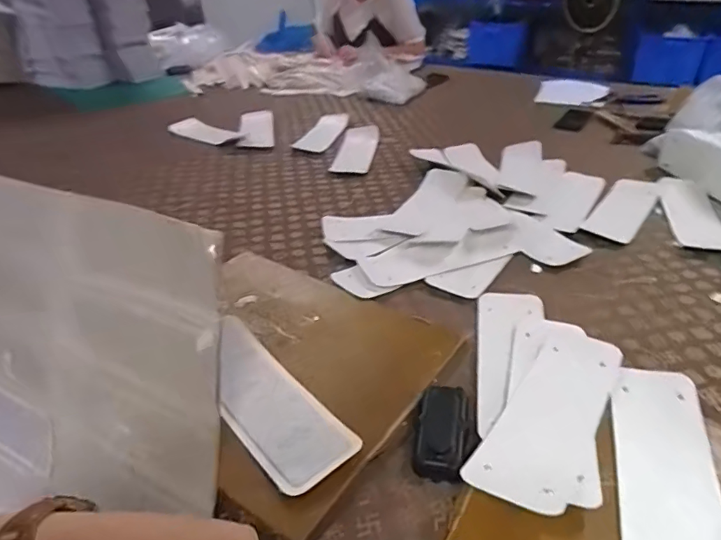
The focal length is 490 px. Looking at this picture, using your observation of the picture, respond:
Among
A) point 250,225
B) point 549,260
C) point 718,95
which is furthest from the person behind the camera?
point 718,95

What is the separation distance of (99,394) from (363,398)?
0.275 meters

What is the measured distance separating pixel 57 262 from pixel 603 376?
1.936 feet

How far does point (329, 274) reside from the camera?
2.498 ft

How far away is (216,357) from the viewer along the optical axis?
435mm

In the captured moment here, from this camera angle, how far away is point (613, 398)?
0.509 m

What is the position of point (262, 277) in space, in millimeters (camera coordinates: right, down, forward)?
(-145, 12, 753)

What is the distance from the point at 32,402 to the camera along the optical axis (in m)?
0.620

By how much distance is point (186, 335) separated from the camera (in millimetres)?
449

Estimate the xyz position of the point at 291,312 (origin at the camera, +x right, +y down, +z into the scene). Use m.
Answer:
(-0.092, 0.057, 0.671)

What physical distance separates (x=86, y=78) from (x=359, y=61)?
95.8cm

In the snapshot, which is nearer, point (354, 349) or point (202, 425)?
point (202, 425)

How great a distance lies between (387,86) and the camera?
62.47 inches

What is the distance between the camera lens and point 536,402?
50.5cm

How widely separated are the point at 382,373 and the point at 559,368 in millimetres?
205

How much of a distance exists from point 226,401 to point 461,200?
0.583m

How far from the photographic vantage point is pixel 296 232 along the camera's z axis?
0.899 meters

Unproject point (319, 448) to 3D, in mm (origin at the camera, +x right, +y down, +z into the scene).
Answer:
(-38, 171, 474)

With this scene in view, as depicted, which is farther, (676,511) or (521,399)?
(521,399)

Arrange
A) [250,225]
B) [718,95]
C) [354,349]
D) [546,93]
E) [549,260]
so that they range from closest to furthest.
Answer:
[354,349]
[549,260]
[250,225]
[718,95]
[546,93]

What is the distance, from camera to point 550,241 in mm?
806

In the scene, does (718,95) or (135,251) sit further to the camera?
(718,95)

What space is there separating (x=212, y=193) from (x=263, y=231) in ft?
0.729
